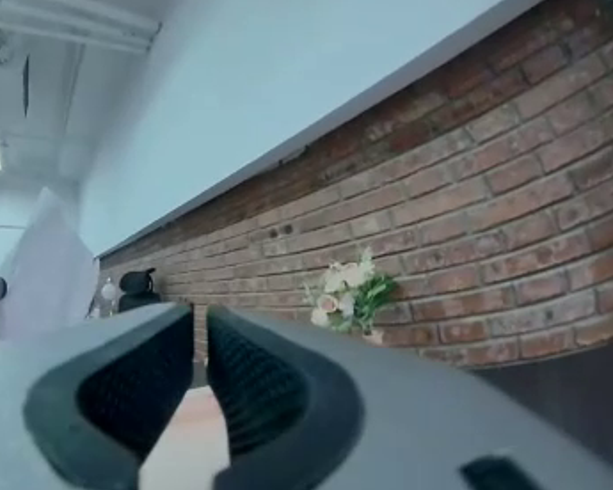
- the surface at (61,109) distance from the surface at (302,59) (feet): 10.6
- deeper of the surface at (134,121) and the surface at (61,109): surface at (61,109)
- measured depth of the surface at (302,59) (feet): 2.2
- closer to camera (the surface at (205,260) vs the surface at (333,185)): surface at (333,185)
